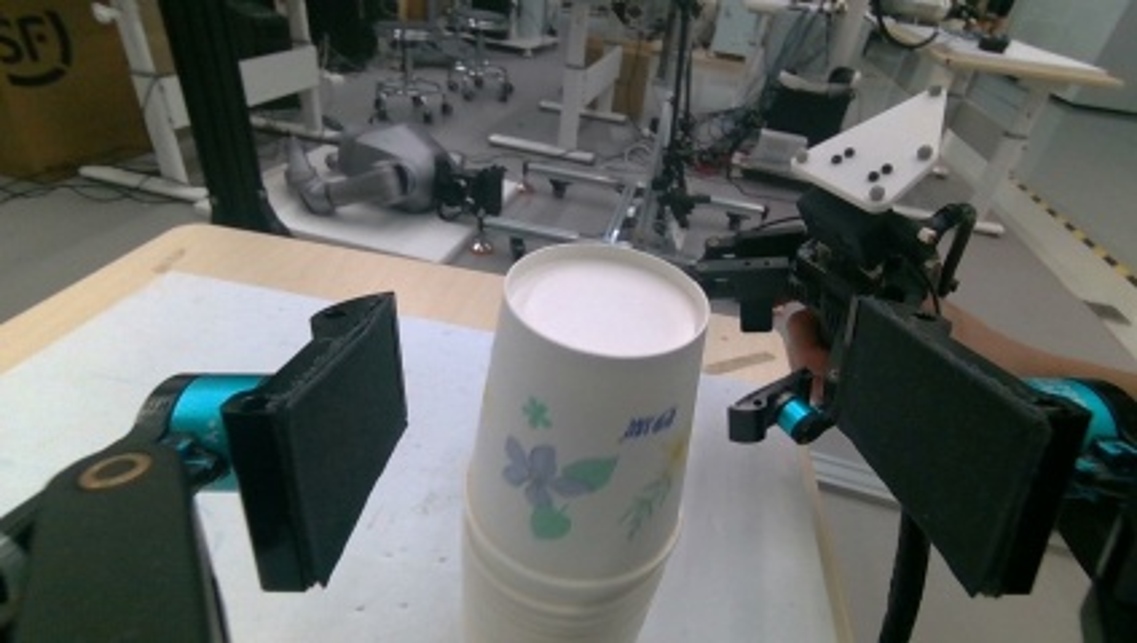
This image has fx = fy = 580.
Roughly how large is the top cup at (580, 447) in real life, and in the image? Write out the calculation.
Actual size ≈ 10.1 cm
Opposite edges: (562, 576), (609, 245)
Size in the image = √((609 − 562)² + (576 − 245)²) = 334 px
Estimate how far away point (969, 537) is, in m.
0.073
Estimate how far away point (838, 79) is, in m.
2.466
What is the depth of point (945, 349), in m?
0.080
